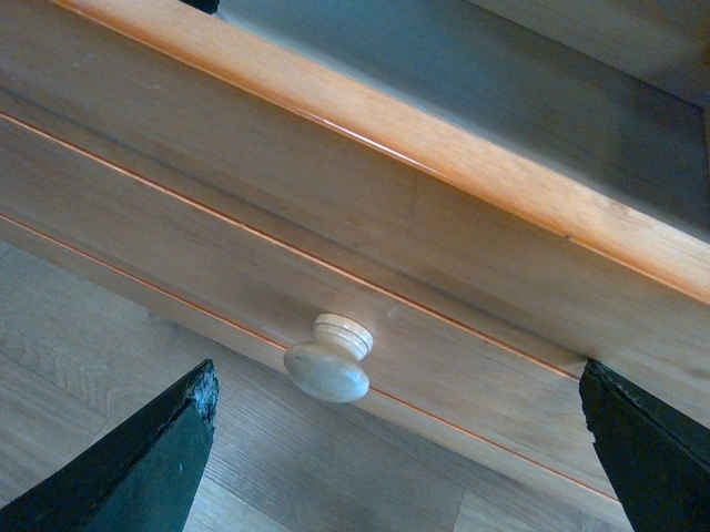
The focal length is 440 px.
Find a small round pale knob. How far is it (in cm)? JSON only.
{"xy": [324, 368], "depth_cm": 10.7}
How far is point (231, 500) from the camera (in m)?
0.387
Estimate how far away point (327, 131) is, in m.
0.065
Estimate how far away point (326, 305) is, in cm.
11.1
